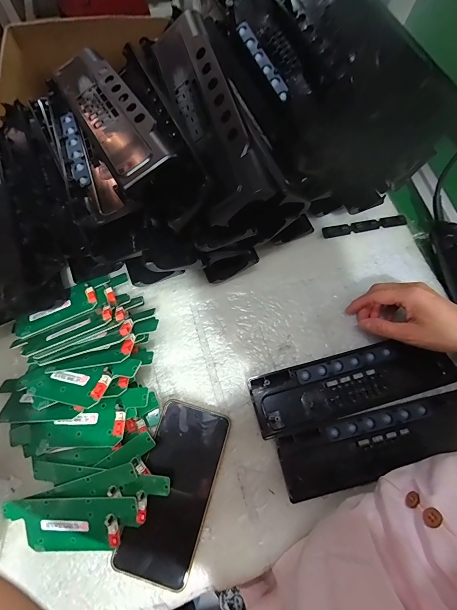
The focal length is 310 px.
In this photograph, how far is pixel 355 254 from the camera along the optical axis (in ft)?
1.407

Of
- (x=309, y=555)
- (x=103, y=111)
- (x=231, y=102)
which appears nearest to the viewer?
(x=309, y=555)

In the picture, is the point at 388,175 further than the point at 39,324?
Yes

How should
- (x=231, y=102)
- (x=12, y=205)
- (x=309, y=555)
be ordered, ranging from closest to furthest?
1. (x=309, y=555)
2. (x=231, y=102)
3. (x=12, y=205)

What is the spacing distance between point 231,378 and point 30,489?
0.236 m

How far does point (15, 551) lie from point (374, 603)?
0.338 m

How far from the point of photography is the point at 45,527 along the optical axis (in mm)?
310

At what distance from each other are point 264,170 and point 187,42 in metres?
0.176

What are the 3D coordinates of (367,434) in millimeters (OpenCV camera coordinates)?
(159, 148, 356)

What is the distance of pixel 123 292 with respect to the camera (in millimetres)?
401

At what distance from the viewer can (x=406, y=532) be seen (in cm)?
20.2

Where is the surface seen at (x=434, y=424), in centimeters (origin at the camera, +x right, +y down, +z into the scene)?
(23.8, 13.8, 35.9)

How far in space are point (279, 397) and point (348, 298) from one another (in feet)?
0.520

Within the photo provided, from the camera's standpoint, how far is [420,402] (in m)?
0.367

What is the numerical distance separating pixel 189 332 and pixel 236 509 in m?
0.201

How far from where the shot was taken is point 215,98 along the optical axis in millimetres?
310

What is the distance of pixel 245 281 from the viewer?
1.355 feet

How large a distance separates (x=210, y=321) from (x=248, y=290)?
0.214ft

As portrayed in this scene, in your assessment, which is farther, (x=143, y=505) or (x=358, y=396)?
(x=358, y=396)

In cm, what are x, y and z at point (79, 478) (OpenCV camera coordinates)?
(-14.9, 17.4, 31.3)

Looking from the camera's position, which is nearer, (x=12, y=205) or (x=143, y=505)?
(x=143, y=505)

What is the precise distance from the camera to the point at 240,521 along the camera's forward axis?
32.8cm

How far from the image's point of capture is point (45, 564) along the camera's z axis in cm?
31.1
